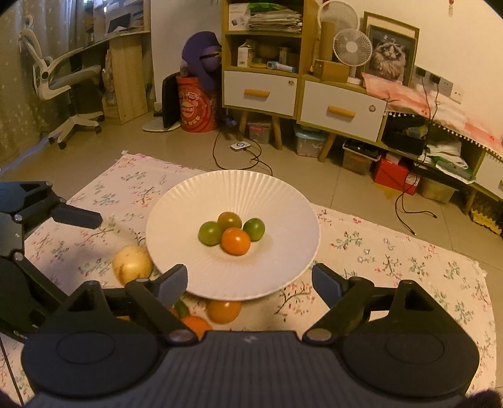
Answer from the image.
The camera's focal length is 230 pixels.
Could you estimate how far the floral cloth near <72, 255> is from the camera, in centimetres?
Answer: 26.4 centimetres
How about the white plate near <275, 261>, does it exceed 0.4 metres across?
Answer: nope
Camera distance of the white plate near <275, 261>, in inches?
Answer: 10.2 inches
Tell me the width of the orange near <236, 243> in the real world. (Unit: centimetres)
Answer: 3.6 centimetres
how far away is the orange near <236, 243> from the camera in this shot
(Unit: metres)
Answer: 0.274 metres
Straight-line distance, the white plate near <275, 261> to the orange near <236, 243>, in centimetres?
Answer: 5.0 centimetres
